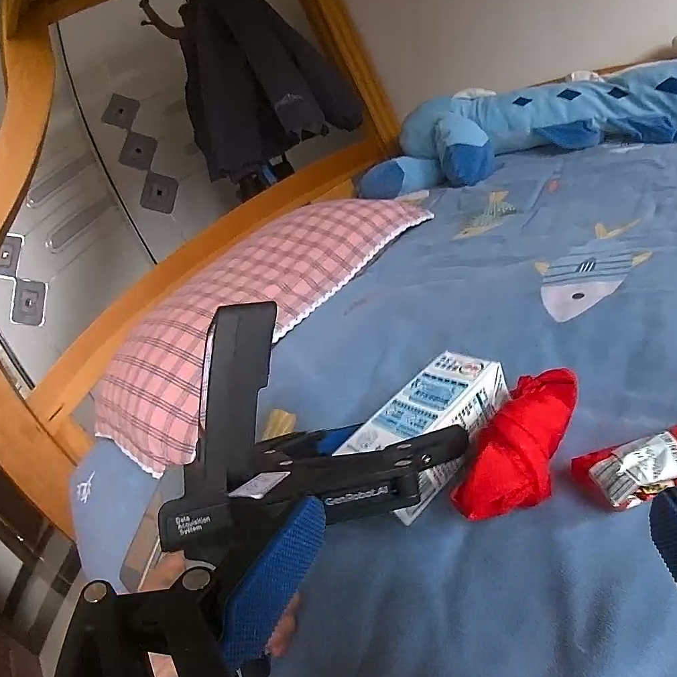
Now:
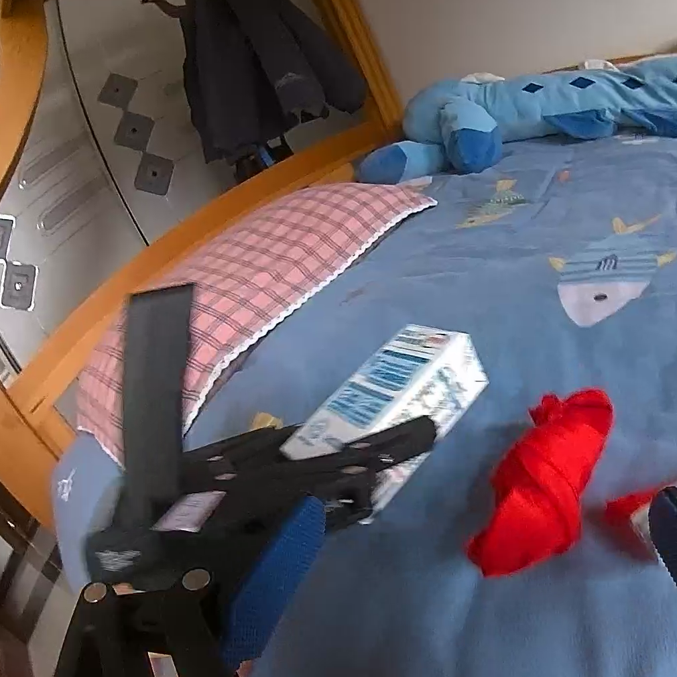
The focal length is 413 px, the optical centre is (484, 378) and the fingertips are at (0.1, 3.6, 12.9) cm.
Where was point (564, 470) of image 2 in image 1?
[536, 435]
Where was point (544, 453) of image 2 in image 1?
[517, 420]
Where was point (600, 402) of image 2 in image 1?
[567, 379]
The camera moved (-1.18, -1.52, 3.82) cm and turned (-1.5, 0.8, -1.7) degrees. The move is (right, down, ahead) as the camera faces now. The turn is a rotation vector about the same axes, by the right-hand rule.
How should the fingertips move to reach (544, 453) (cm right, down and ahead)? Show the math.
Same point in image 1: (517, 420)
Lens distortion: small
Without the rotation = (517, 420) rotated by (1.5, -0.8, 1.7) degrees = (510, 410)
Shift in y = 410 - 453 = -43 px
Pixels from centre = 410 - 378 = 32 px
Depth = (focal length * move down - pixels from centre * move ahead) / shift = (413 * (-1.52) - 32 * 3.82) / (-43) = (-627.76 - 122.24) / (-43) = -750 / (-43) = 17.4 cm
Right of the camera = (x - centre x) * depth / focal length = (544 - 484) * 17.4 / 413 = 2.5 cm
Down from the camera = (y - centre y) * depth / focal length = (453 - 378) * 17.4 / 413 = 3.2 cm
Offset = (right, down, depth) - fingertips = (2.5, 3.2, 17.4) - (0.1, 3.6, 12.9) = (2.4, -0.4, 4.5) cm
Would the fingertips close on that exact spot? no
